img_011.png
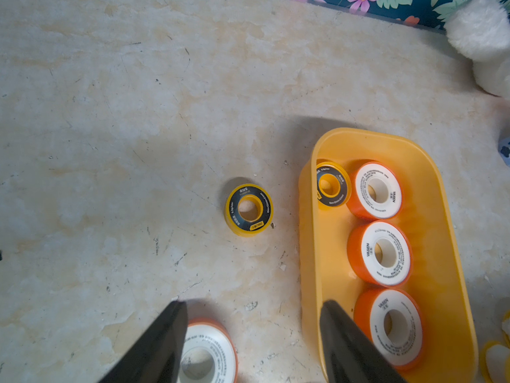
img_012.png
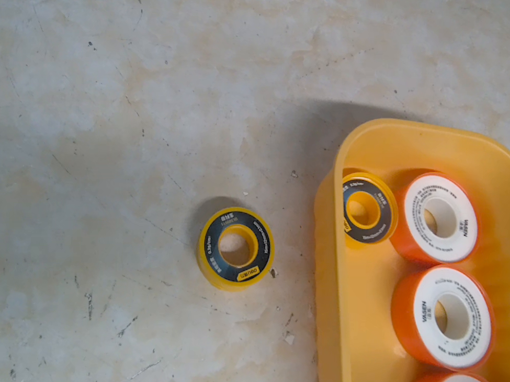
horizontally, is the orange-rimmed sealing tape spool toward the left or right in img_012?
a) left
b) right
b
